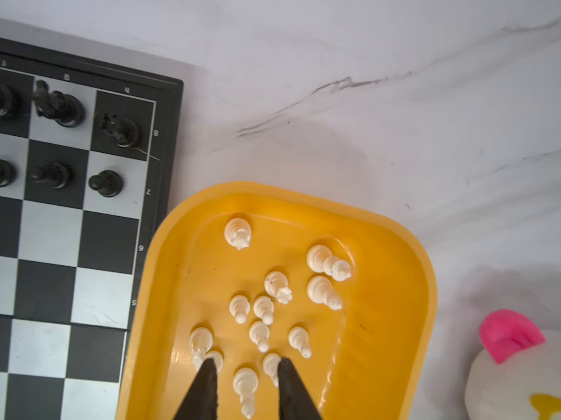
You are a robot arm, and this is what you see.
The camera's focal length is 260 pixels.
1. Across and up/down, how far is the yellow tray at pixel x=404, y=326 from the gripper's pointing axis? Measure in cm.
Right by 10.1 centimeters, down by 4.0 centimeters
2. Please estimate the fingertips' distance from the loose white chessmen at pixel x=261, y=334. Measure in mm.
About 109 millimeters
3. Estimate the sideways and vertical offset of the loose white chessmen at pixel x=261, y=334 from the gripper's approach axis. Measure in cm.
Right by 1.4 centimeters, down by 7.2 centimeters
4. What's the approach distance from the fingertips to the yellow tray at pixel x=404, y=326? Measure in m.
About 0.057 meters
